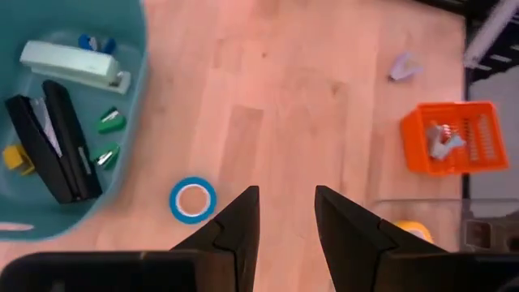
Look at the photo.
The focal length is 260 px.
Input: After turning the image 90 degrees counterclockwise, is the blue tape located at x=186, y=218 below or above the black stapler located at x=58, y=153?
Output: above
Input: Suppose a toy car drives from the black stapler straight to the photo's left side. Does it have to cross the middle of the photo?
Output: no
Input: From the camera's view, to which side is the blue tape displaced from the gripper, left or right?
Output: left
